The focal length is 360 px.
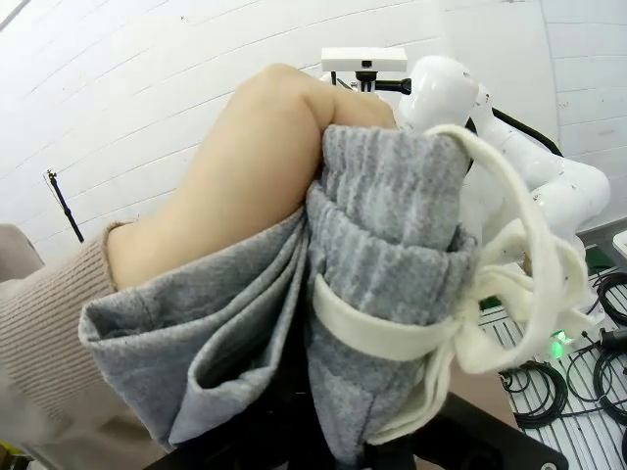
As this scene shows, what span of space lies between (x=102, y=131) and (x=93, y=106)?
165 millimetres

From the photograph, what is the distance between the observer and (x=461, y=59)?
146.9 cm

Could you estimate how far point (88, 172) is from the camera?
186.0cm

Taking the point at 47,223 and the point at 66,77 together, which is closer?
the point at 66,77

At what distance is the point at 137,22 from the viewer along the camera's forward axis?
57.57 inches

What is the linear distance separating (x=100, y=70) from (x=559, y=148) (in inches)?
102.66

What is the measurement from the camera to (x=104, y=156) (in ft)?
5.947

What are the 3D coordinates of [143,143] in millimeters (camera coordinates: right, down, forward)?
(-943, -537, 1780)

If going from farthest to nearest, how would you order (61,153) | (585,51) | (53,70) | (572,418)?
1. (61,153)
2. (53,70)
3. (585,51)
4. (572,418)

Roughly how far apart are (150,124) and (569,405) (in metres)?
2.097

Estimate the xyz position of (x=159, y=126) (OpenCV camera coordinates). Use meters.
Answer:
(-0.832, -0.612, 1.738)

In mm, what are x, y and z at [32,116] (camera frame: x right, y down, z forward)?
(-1798, -794, 1668)

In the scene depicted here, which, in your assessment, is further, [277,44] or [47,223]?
[47,223]

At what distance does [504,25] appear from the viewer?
53.09 inches

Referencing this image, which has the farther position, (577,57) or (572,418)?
(577,57)

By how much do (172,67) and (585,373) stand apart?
2.064 meters

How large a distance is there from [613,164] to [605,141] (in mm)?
174

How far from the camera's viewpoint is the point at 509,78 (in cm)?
147.3

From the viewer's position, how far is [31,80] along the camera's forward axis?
1.556 m

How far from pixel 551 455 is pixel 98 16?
2.244 meters

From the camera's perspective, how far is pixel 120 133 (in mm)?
1752

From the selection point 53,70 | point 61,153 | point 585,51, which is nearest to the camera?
point 585,51

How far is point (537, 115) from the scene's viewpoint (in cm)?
153.3
